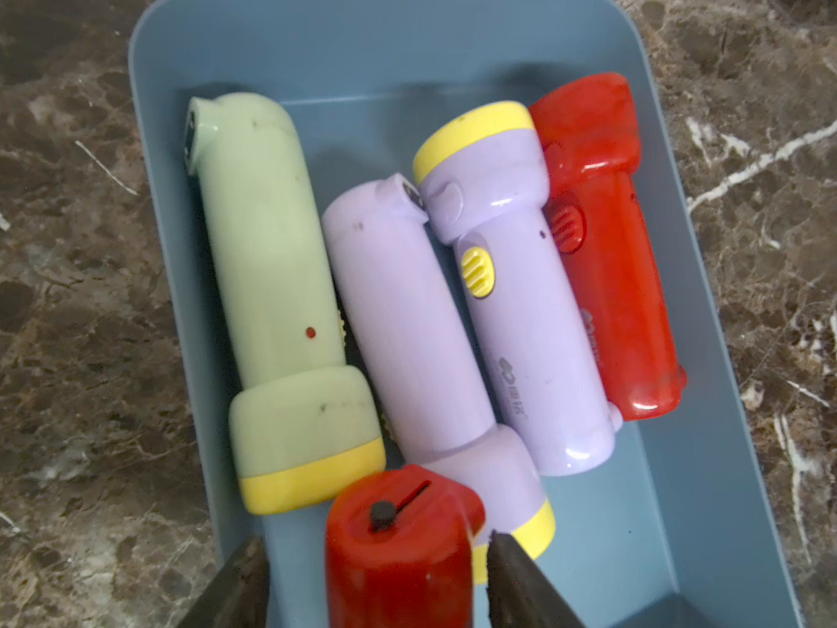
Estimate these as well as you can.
* **fingertips to the red flashlight at (586, 122):** right: 8 cm, then up: 9 cm, then forward: 10 cm
* **hand lateral shift for the blue-grey storage box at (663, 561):** right: 13 cm
* **vertical error from the tool axis to the blue-grey storage box, wrist view:** down: 8 cm
* **camera-to-blue-grey storage box distance:** 18 cm
